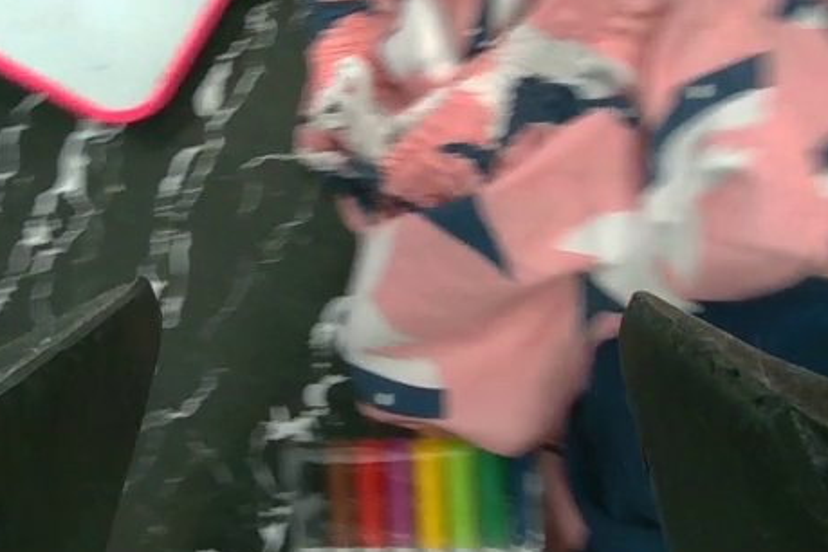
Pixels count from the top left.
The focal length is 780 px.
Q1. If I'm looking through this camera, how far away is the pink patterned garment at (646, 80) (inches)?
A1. 10.8

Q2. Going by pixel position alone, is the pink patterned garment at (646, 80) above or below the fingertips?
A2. above

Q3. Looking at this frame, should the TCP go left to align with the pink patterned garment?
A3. nope

